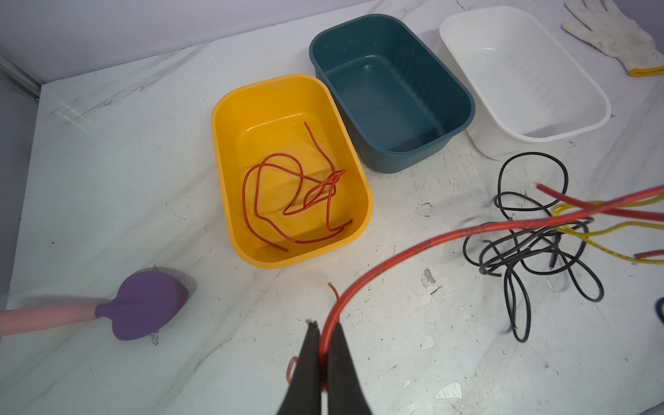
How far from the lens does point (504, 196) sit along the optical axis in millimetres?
331

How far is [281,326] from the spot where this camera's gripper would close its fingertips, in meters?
0.206

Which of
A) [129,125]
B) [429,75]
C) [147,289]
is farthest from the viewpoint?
[129,125]

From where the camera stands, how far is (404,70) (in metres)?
0.398

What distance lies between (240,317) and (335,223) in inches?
6.26

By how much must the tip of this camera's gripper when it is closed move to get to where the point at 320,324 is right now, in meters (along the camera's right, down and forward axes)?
(-0.006, 0.082, 0.181)

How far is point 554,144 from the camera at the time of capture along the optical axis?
0.362m

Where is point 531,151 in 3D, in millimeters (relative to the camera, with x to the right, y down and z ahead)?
(286, -69, 325)

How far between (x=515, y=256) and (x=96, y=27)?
2.464 ft

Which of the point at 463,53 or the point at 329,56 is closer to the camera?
the point at 329,56

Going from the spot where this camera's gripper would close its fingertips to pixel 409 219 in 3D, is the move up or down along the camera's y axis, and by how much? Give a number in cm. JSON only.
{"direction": "up", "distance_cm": 3.2}

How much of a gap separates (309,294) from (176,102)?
379 mm

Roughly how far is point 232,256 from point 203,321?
7.6 centimetres

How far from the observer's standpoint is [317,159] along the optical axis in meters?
0.353

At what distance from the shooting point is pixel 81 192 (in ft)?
1.138

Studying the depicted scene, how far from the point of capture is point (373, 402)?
24.7 centimetres

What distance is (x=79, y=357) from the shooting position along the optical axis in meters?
0.268

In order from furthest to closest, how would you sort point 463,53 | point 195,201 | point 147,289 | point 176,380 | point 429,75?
point 463,53 → point 429,75 → point 195,201 → point 147,289 → point 176,380

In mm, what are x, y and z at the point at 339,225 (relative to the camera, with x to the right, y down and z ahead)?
(17, 26, 314)

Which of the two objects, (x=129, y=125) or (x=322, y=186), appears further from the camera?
(x=129, y=125)

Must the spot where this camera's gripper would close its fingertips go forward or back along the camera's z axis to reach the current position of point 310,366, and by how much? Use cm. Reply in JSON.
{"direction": "back", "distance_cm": 2.4}

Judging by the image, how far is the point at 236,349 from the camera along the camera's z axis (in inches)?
10.54

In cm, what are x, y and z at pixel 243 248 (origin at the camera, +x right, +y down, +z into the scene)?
(-8.9, 4.5, 25.1)

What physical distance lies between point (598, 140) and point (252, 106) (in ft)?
1.760

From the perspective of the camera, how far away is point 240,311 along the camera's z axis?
0.927 feet

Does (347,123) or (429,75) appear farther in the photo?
(429,75)

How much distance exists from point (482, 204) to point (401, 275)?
15.5 cm
